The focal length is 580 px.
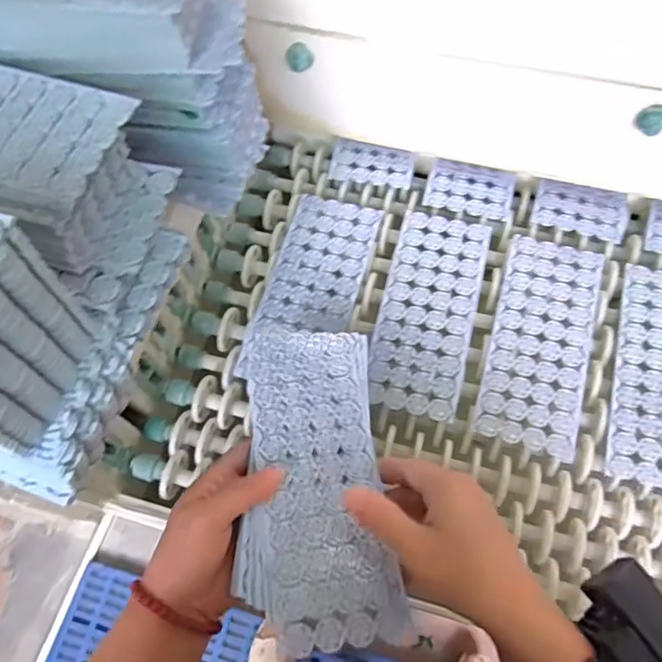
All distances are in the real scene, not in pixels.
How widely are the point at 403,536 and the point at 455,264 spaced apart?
0.943ft

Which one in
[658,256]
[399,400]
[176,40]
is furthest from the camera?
[658,256]

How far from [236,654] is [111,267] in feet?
1.663

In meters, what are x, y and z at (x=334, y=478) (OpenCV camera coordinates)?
(0.002, 0.101, 0.400)

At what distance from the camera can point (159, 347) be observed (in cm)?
50.5

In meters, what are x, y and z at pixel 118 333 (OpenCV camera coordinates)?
(-0.129, 0.001, 0.356)

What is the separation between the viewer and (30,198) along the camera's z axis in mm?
324

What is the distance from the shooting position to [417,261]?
55.0cm

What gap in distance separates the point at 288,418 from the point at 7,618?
4.252 feet

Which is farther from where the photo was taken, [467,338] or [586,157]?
[586,157]

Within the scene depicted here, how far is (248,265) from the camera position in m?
0.565

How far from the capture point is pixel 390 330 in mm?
523

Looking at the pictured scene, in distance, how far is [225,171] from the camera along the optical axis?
1.524 feet

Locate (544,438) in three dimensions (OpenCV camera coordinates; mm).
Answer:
(176, 88, 481)

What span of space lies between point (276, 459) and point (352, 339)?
120 millimetres

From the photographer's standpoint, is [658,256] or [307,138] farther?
[307,138]

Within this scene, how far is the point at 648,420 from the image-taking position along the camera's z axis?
0.485 m

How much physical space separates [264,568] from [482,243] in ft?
1.160

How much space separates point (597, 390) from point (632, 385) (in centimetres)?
2.8

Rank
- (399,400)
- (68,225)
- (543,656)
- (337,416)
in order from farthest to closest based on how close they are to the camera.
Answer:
1. (399,400)
2. (337,416)
3. (68,225)
4. (543,656)

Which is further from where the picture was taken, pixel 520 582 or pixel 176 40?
pixel 176 40

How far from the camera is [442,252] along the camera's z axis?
0.554m

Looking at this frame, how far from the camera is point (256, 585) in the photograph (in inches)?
14.20
